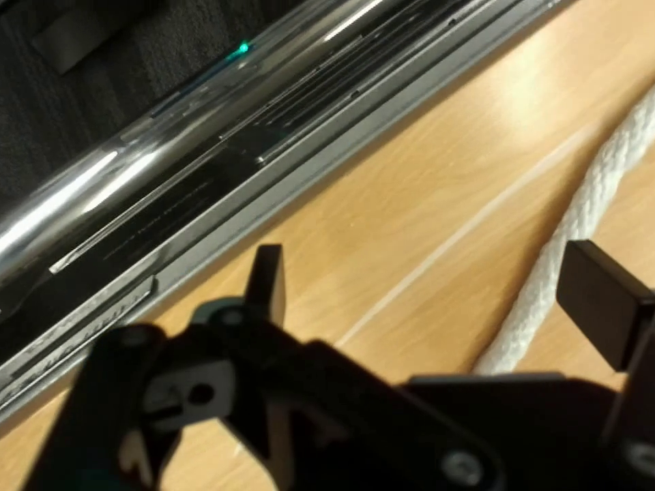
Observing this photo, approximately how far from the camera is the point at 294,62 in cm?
21.8

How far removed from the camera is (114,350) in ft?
0.333

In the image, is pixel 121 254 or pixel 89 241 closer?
pixel 89 241

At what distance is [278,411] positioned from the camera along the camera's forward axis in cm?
9.2

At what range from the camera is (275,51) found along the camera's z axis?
21.5 cm

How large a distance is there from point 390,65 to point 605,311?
185 millimetres

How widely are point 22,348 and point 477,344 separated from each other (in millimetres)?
230

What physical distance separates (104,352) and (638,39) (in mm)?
266

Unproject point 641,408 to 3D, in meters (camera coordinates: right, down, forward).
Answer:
(0.048, 0.025, 0.074)

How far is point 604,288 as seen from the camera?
0.129m

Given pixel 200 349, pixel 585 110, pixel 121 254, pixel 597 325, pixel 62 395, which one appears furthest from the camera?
pixel 121 254

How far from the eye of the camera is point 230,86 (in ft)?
0.703

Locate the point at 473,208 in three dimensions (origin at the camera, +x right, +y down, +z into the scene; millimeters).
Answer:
(69, -18, 234)

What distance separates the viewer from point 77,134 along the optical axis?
1.015m

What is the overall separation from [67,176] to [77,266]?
5.8cm

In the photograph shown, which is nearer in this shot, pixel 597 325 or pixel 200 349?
pixel 200 349

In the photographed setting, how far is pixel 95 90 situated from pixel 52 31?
0.119 meters

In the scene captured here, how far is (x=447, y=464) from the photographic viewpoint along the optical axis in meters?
0.066

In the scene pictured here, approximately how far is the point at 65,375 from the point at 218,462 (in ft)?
0.247

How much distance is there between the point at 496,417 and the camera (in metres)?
0.083

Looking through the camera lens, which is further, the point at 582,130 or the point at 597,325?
the point at 582,130

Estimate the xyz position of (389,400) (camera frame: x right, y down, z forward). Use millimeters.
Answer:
(10, 25, 79)

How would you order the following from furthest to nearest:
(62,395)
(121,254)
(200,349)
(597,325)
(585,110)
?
(121,254) → (585,110) → (62,395) → (597,325) → (200,349)
